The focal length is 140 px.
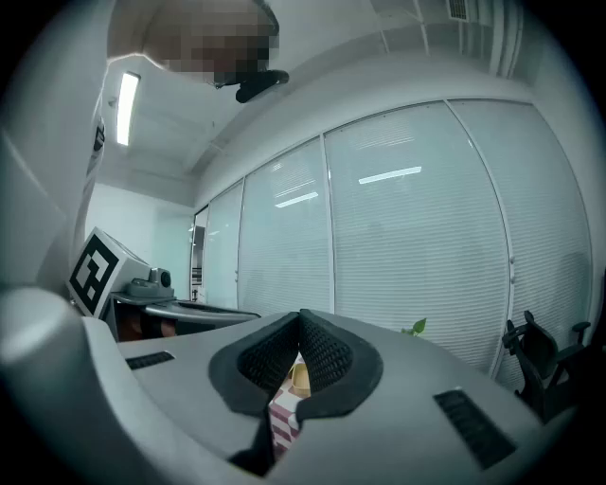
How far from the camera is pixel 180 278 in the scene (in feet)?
7.25

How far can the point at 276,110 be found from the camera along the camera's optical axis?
158.5cm

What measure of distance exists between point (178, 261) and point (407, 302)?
11.121 feet

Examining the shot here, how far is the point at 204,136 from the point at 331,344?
3.09 metres

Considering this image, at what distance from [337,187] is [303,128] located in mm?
840

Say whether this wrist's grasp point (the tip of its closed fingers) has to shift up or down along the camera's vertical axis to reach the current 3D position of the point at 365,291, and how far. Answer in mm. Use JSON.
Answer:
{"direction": "down", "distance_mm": 257}

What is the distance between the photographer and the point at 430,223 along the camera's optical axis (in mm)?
643

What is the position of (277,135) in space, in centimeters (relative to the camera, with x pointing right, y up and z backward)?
(-29.8, 121.9, -144.7)

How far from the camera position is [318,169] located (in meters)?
1.09

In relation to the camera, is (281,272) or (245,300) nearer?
(281,272)

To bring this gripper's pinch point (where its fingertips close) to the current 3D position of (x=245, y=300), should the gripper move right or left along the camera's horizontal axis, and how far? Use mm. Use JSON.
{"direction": "left", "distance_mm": 580}

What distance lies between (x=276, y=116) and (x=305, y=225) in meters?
1.67

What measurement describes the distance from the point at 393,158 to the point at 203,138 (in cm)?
287.5

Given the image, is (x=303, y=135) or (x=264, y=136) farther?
(x=264, y=136)

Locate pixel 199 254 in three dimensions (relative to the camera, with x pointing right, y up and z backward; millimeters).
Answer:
(-2010, -282, -2400)

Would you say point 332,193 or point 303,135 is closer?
point 332,193

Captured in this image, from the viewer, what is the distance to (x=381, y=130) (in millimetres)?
849

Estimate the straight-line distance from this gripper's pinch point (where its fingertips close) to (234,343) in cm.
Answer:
5.5

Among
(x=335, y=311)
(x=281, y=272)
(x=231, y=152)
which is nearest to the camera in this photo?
(x=335, y=311)

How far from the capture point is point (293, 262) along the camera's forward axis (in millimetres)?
1103

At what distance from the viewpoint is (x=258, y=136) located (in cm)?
166.8

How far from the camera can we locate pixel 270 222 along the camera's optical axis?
1.30 m

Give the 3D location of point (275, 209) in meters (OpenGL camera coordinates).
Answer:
(-0.262, 0.278, -1.292)

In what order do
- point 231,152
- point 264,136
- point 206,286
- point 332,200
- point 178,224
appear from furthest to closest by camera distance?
point 178,224 > point 231,152 > point 206,286 > point 264,136 > point 332,200

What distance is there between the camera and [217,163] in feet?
7.65

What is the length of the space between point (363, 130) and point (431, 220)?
852 mm

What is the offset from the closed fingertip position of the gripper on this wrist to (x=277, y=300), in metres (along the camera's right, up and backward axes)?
(-0.205, -0.455, -1.019)
